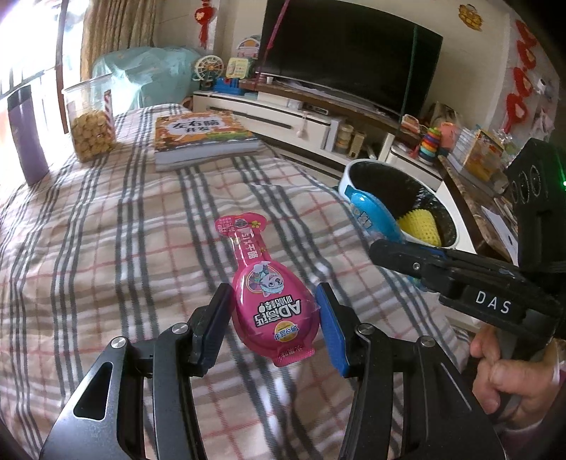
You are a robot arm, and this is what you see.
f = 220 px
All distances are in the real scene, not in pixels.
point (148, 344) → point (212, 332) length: 2.8 centimetres
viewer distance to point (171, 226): 19.6 centimetres
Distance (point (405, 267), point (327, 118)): 136.3 centimetres
